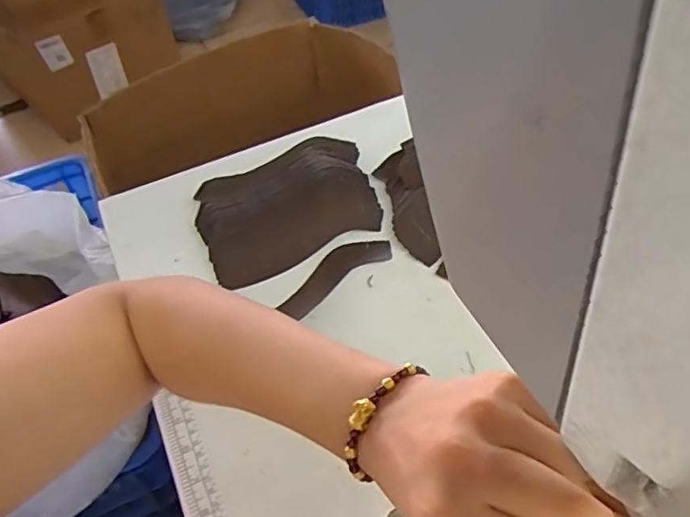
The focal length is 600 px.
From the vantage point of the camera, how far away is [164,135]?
104.6 cm

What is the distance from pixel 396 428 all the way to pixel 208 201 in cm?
41.2

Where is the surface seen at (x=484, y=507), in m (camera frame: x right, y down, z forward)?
(0.044, 0.078, 0.189)

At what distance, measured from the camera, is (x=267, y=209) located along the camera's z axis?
575 millimetres

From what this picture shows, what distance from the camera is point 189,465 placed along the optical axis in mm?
438

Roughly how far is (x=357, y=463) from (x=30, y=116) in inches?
86.43

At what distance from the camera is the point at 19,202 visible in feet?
2.515

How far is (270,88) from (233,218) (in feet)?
1.854

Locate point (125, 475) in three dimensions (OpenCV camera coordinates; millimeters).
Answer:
(-244, 242, 662)

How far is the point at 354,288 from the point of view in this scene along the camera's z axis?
1.751 feet

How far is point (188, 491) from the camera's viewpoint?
0.429 m

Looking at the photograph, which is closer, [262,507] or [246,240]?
[262,507]

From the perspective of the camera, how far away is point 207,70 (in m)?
1.027

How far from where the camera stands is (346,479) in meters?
0.420

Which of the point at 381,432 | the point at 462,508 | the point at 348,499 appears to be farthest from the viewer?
the point at 348,499

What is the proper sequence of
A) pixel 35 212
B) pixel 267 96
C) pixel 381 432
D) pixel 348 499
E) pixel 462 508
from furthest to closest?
pixel 267 96 > pixel 35 212 > pixel 348 499 > pixel 381 432 > pixel 462 508

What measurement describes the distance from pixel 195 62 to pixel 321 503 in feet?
2.745

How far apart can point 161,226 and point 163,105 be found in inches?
20.38

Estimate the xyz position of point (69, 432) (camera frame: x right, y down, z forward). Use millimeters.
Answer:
(-133, 84, 287)

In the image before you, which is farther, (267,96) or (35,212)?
(267,96)

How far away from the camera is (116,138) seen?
1.019 m

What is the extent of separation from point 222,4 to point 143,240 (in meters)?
1.967

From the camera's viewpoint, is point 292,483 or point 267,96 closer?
point 292,483
